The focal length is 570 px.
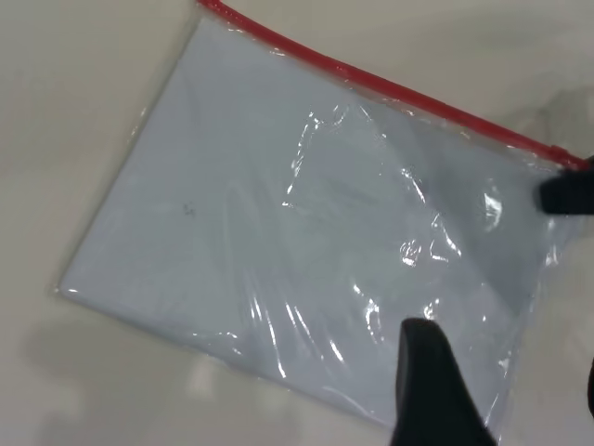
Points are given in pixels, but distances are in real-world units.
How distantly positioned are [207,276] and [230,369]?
6.2 centimetres

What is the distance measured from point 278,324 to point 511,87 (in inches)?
10.16

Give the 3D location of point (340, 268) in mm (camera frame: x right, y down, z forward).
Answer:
(26, 28, 398)

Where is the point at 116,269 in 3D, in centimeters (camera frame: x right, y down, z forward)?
(-11.8, 2.5, 36.1)

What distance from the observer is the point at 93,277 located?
0.357 m

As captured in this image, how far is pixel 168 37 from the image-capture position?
0.394 meters

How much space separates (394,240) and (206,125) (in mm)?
155

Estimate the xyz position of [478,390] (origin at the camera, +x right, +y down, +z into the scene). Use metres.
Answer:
(0.123, 0.113, 0.402)

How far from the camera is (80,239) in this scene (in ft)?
1.183

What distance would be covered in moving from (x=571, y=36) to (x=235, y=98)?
28.4cm

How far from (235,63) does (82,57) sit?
3.96 inches

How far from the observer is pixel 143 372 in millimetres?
356

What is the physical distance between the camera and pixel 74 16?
1.252 feet

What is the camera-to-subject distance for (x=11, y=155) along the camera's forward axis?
35.9 centimetres

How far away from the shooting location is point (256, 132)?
1.309 ft

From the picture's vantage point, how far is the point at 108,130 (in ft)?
1.233

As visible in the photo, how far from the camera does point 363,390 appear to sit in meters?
0.388

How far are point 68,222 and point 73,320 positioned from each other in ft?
0.200
